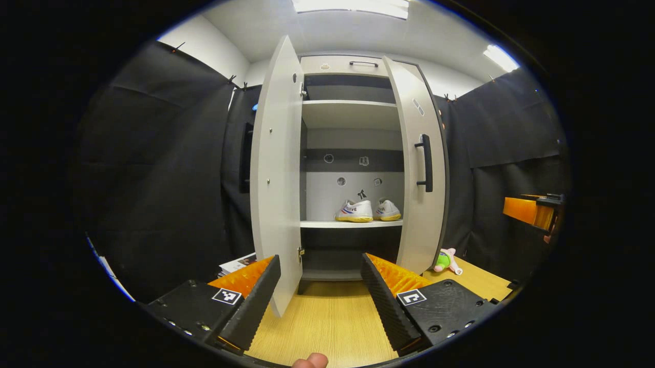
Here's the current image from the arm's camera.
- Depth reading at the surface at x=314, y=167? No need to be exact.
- 0.81 m.
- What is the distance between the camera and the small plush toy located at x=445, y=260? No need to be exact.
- 0.50 m.
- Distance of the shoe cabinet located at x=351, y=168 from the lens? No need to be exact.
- 0.79 m.
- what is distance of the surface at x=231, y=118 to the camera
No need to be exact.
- 1.06 m.
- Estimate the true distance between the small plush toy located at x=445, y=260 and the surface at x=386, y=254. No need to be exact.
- 0.29 m.
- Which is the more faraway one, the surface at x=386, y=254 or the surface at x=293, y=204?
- The surface at x=386, y=254.
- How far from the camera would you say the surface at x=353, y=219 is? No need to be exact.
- 0.54 m.
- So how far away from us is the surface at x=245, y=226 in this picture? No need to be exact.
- 1.02 m.
